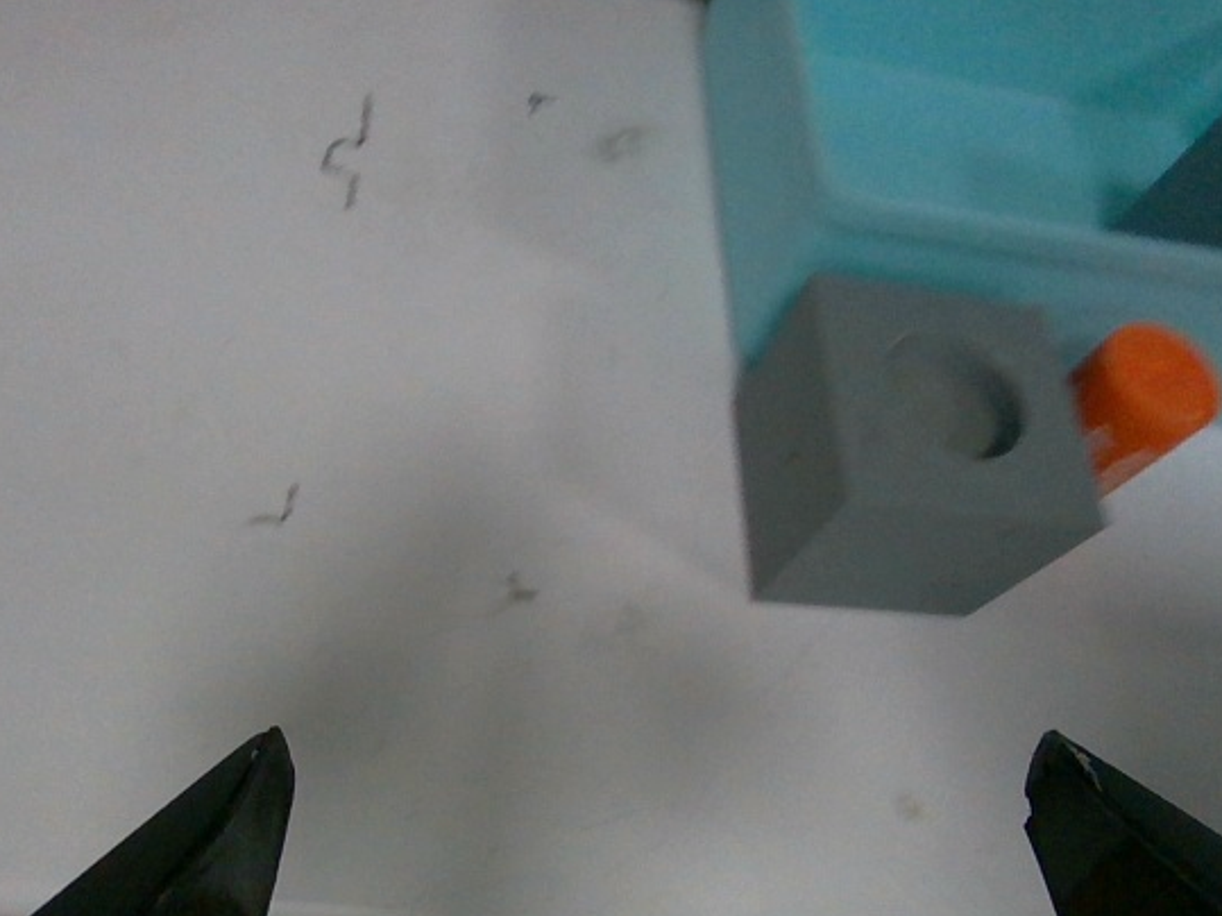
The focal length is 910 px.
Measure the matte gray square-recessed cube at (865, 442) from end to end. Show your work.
Actual span: about 12.1 cm
Edges: (737, 433), (1086, 459)
Span in the image = sqrt((1086 - 737)^2 + (459 - 433)^2) = 350 px
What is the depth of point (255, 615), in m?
0.303
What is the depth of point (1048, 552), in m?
0.299
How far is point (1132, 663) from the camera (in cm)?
36.2
